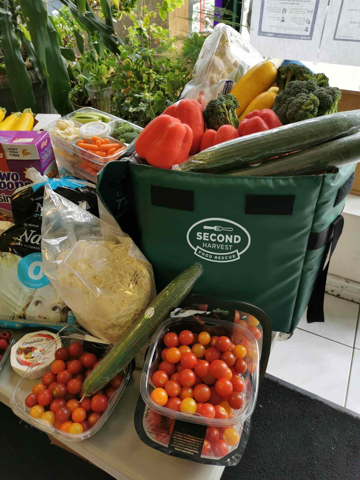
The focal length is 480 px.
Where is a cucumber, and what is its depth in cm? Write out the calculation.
Position in the image: (141, 330)
Edge pixels: (83, 395), (199, 263)
Apparent size = sqrt((199 - 83)^2 + (395 - 263)^2) = 176 px
True size ≈ 27.0 cm
Distance = focal length * true size / apparent size = 480 * 27.0 / 176 = 73.6 cm
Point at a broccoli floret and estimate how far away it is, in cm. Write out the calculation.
Position in the image: (292, 75)
Edge pixels: (276, 78), (311, 71)
Apparent size = sqrt((311 - 276)^2 + (78 - 71)^2) = 36 px
True size ≈ 7.3 cm
Distance = focal length * true size / apparent size = 480 * 7.3 / 36 = 97.3 cm
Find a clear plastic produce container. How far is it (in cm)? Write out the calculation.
Position in the image: (29, 384)
Edge pixels: (29, 423), (106, 343)
Apparent size = sqrt((106 - 29)^2 + (423 - 343)^2) = 111 px
True size ≈ 17.8 cm
Distance = focal length * true size / apparent size = 480 * 17.8 / 111 = 77.0 cm
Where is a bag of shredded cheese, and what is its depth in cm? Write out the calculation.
Position in the image: (94, 268)
Edge pixels: (44, 191), (130, 325)
Apparent size = sqrt((130 - 44)^2 + (325 - 191)^2) = 159 px
True size ≈ 26.8 cm
Distance = focal length * true size / apparent size = 480 * 26.8 / 159 = 80.9 cm
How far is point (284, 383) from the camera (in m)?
1.327
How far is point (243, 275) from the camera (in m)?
0.805
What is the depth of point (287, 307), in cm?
85.2
